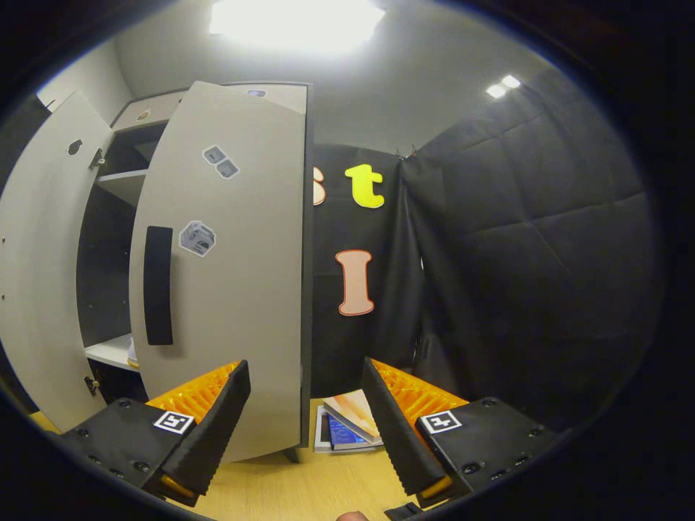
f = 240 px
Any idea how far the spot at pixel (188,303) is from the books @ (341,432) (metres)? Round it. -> 0.55
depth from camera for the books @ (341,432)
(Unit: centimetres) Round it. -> 46
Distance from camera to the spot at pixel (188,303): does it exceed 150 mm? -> Yes
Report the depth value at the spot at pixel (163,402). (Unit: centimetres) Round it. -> 6
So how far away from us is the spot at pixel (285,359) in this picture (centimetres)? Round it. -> 33
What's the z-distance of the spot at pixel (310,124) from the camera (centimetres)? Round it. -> 41
